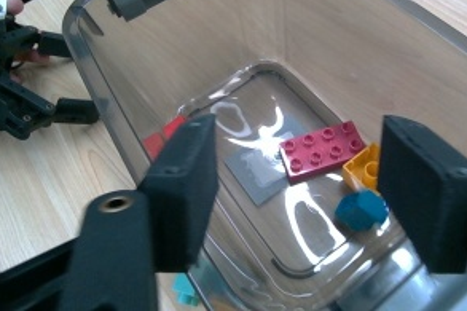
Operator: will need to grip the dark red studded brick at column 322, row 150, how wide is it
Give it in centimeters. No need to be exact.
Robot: Approximately 3 cm.
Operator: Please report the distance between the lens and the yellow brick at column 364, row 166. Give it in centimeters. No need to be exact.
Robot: It's about 25 cm away.
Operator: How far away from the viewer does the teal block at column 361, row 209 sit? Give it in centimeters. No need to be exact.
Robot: I'd estimate 23 cm.
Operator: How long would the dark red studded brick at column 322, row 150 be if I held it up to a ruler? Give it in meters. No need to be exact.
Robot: I'd say 0.06 m.
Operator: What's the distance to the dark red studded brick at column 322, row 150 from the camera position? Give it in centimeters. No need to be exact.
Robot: I'd estimate 27 cm.
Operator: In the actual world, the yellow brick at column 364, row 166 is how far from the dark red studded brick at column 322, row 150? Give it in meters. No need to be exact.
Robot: Best guess: 0.03 m.
